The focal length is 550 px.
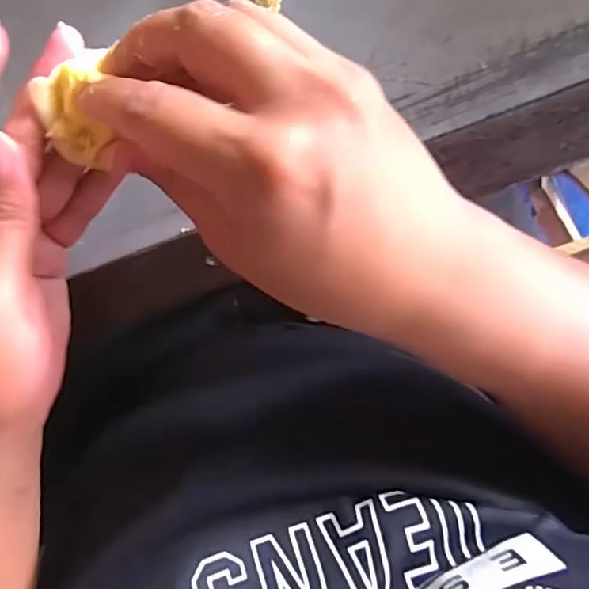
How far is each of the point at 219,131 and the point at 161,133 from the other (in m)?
0.02

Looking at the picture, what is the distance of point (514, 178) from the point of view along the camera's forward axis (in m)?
0.29

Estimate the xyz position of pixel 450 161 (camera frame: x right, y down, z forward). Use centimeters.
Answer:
(7.4, -6.8, 28.4)

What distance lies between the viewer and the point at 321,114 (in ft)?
0.52

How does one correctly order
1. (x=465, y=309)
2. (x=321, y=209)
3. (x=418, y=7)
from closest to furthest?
(x=321, y=209) < (x=465, y=309) < (x=418, y=7)

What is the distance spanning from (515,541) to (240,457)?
116mm

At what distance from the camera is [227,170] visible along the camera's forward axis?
157 millimetres

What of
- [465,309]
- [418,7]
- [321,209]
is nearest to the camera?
[321,209]

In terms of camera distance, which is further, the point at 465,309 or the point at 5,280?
the point at 465,309

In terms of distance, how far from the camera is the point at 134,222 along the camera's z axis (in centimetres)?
28.6

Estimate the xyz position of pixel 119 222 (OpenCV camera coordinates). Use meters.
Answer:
(-0.098, -0.041, 0.286)

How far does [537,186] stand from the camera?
0.92m

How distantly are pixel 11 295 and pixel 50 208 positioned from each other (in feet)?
0.17

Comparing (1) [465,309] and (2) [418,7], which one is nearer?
(1) [465,309]

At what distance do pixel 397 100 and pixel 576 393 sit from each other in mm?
152

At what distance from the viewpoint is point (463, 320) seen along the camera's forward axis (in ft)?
0.69

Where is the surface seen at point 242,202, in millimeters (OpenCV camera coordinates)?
(-17, -29, 162)

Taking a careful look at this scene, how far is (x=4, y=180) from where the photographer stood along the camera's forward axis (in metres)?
0.18

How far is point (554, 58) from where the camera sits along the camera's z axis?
281mm

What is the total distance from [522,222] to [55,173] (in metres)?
0.86

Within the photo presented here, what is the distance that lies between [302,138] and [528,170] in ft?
0.56

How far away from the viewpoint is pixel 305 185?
0.16m
